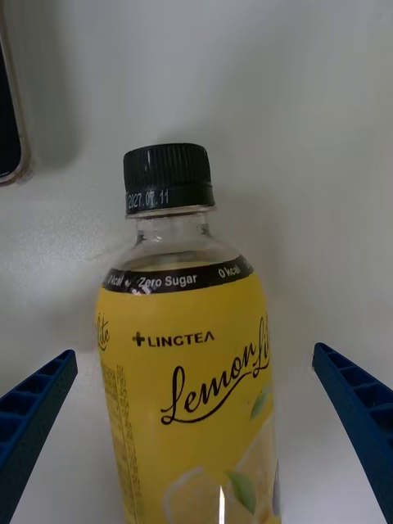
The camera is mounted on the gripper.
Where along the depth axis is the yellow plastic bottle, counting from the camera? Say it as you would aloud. ninety-one millimetres
